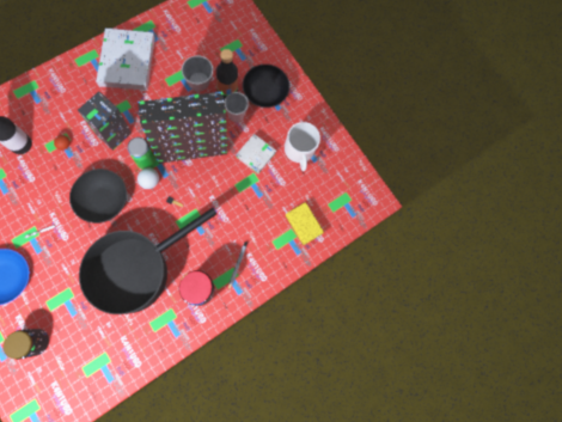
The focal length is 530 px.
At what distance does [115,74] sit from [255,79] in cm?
39.9

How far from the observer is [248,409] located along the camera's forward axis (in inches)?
86.74

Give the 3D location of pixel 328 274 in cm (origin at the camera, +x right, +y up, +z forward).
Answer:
(20.5, -27.1, 233.2)

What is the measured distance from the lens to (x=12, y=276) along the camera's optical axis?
137.9 cm

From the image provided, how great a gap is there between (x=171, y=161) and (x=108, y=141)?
17.8cm

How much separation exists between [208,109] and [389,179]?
1.43 meters

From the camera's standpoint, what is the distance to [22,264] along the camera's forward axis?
1.38m

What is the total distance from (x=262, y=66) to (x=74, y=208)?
2.135 feet

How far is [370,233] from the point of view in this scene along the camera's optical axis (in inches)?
93.82

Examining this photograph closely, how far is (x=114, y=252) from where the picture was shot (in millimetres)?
1413

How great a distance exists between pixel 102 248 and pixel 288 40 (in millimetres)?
1562

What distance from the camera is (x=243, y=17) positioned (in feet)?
5.19

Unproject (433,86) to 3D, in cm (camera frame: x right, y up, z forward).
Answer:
(74.9, 61.0, 255.1)

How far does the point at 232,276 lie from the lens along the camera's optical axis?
1.42 meters

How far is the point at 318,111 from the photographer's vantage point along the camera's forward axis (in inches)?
60.79

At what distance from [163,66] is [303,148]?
1.573 ft

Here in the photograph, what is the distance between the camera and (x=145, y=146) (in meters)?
1.34

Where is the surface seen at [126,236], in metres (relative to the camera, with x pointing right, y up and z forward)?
(-0.398, -0.063, 1.376)
